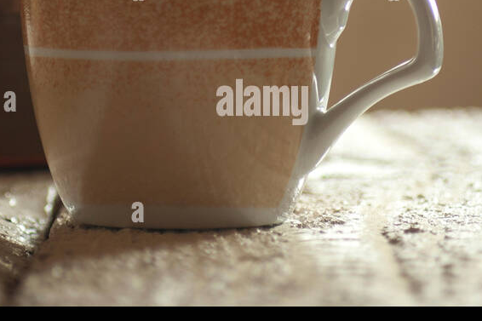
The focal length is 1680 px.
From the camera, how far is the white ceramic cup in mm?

About 406 mm

